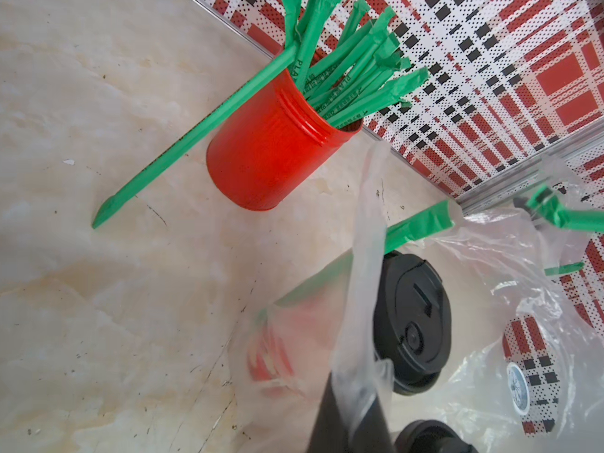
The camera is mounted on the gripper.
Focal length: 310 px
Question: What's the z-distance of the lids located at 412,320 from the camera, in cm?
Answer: Along the camera's viewing axis, the lids located at 412,320 is 18.2 centimeters out.

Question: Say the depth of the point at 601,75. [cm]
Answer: The point at 601,75 is at a depth of 53.9 centimeters.

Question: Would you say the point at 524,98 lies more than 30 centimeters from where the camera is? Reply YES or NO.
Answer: YES

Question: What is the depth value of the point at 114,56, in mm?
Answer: Looking through the camera, the point at 114,56 is about 356 millimeters away.

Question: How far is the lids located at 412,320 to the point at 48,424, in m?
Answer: Going straight from the lids located at 412,320 to the point at 48,424 covers 0.232 meters.

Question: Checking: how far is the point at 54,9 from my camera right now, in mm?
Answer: The distance between the lens and the point at 54,9 is 336 millimeters.

